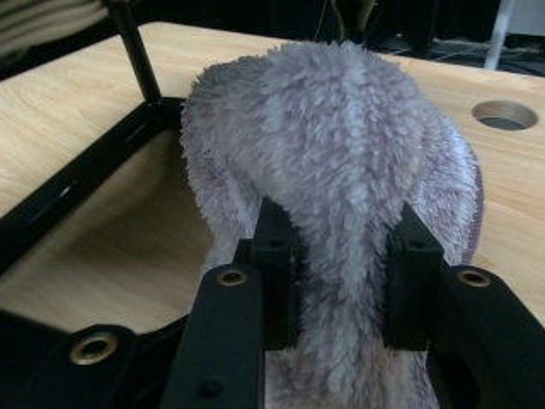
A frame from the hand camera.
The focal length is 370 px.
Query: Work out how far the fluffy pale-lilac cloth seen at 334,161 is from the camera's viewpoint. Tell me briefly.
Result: Estimated at 8.5 centimeters.
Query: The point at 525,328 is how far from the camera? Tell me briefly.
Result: 5.4 centimeters or so.
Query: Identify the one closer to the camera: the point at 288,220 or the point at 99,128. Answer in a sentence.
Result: Pretty sure it's the point at 288,220.
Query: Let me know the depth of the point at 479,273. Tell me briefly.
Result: Looks like 7.0 centimeters.
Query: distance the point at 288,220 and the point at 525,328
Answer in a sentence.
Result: I get 5.0 centimeters.
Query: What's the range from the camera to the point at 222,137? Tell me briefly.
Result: Maybe 10.6 centimeters.
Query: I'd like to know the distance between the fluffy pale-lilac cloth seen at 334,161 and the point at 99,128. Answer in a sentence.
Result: I get 33.5 centimeters.
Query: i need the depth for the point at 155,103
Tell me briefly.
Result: Somewhere near 34.9 centimeters.
